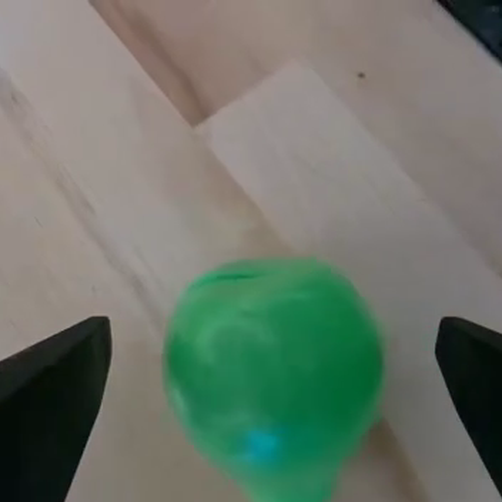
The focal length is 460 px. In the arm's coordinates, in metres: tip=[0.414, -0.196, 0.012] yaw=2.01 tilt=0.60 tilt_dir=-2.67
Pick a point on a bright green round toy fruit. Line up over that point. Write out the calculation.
Bright green round toy fruit: at (273, 374)
Spot straight below the gripper: (285, 341)
Offset right in the image ≈ -0.004 m
Offset up in the image ≈ -0.008 m
Image right, in the arm's axes = (cos(yaw), sin(yaw)) = (cos(2.01), sin(2.01)) = (-0.425, 0.905)
Image up, in the arm's axes = (-sin(yaw), cos(yaw)) = (-0.905, -0.425)
Move = offset right × image right + offset up × image up = -0.004 × (-0.425, 0.905) + (-0.008) × (-0.905, -0.425) = (0.009, 0.000) m
Goal = tip + move = (0.414, -0.196) + (0.009, 0.000) = (0.423, -0.196) m
Length of the move = √(0.009² + 0.000²) = 0.009 m
Lined up to begin with (within 0.02 m)? 0.009 < 0.02, so yes
